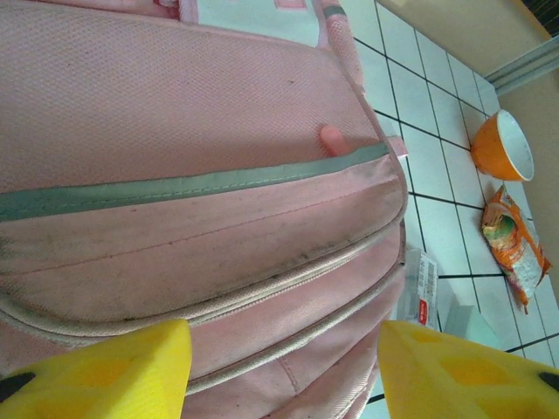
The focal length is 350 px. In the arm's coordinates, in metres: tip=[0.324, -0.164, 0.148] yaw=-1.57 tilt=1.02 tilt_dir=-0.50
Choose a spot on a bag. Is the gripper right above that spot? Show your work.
Bag: at (136, 109)
Spot straight below the gripper: (200, 340)
Error right in the image ≈ -0.034 m
Error up in the image ≈ 0.103 m
Image right, in the arm's axes = (cos(yaw), sin(yaw)) = (cos(-1.57), sin(-1.57)) = (0.001, -1.000)
Image up, in the arm's axes = (-sin(yaw), cos(yaw)) = (1.000, 0.001)
Move = error right × image right + error up × image up = -0.034 × (0.001, -1.000) + 0.103 × (1.000, 0.001) = (0.103, 0.034) m
New position = tip + move = (0.324, -0.164) + (0.103, 0.034) = (0.427, -0.130) m
Length of the move = √(0.103² + 0.034²) = 0.108 m
Lined up (within 0.02 m)? 0.108 ≥ 0.02, so no
